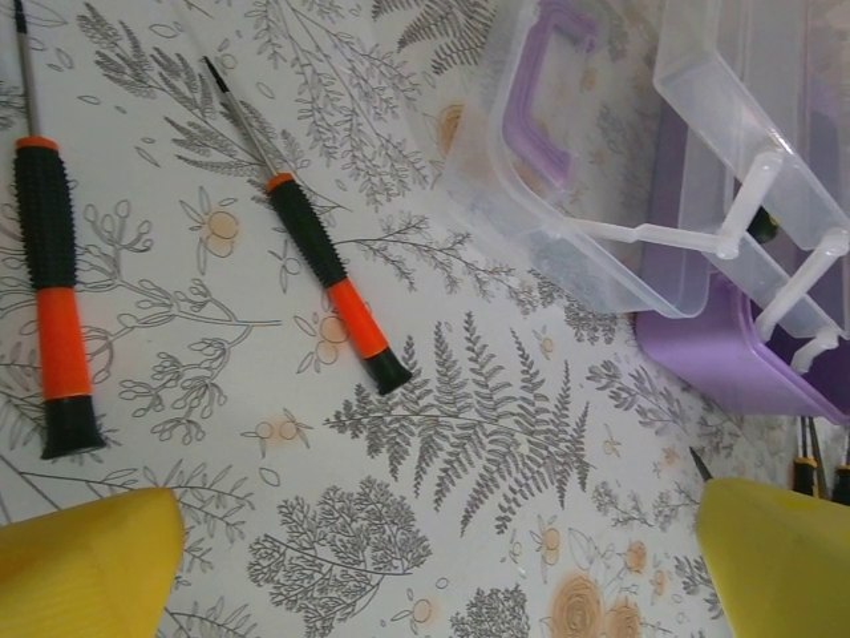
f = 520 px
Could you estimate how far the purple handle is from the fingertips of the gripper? I'd put it at 24.4 cm.
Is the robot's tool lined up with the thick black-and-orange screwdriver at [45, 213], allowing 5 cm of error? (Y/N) N
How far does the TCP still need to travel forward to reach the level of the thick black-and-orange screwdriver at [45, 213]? 7.9 cm or so.
